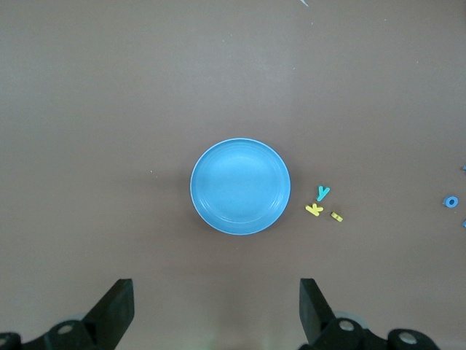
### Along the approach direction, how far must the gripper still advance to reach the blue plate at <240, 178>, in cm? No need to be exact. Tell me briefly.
Close to 41 cm.

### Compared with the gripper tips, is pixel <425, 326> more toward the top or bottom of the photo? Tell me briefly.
Pixel <425, 326> is closer to the bottom edge than the gripper tips.

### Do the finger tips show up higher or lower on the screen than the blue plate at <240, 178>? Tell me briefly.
In the shot, the finger tips appear lower than the blue plate at <240, 178>.

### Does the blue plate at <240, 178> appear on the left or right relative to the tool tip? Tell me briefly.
Right, I think.

